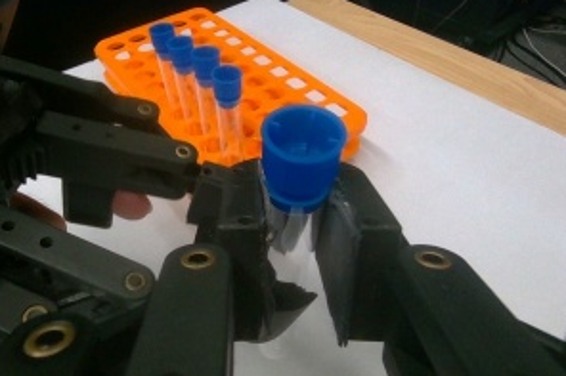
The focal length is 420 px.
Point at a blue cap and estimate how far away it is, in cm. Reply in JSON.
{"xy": [303, 128], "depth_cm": 7.3}
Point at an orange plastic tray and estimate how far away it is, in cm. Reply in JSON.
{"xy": [276, 84], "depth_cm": 32.4}
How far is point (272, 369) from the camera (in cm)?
22.1
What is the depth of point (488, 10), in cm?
136.8
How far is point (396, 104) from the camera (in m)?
0.373
